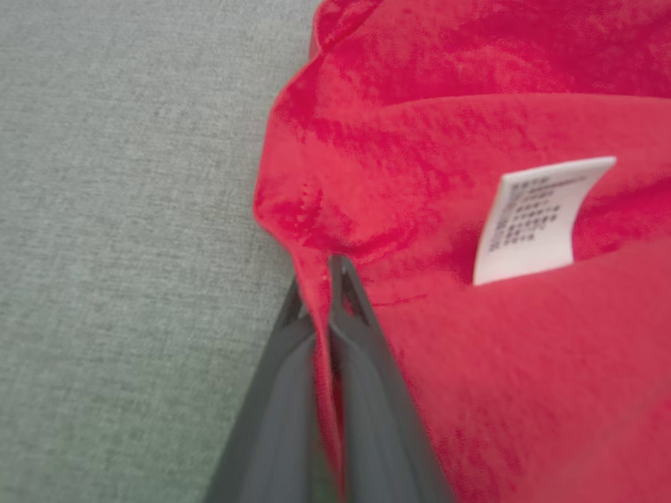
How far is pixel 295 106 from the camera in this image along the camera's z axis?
0.410 ft

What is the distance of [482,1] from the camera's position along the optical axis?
4.81 inches

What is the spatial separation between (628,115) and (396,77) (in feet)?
0.23

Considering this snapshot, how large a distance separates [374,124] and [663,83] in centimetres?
9.3

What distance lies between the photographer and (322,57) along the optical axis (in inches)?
5.30

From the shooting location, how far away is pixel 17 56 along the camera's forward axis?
149 mm

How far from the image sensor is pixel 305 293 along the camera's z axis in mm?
87

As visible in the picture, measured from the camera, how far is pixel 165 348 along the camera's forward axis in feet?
0.32

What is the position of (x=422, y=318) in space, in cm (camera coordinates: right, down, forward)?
(2.1, 1.6, 9.3)

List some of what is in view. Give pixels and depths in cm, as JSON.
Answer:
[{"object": "jersey", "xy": [542, 378], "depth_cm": 8.3}]

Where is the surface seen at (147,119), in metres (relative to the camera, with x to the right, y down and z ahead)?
(-0.065, -0.046, 0.132)

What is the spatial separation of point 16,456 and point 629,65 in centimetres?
20.1

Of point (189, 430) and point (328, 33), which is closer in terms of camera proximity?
point (189, 430)

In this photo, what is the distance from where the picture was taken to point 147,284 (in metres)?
0.10

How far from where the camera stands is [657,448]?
0.08 meters

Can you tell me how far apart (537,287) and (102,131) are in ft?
0.47

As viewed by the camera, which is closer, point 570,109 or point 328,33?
point 570,109

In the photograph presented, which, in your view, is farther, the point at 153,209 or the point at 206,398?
the point at 153,209
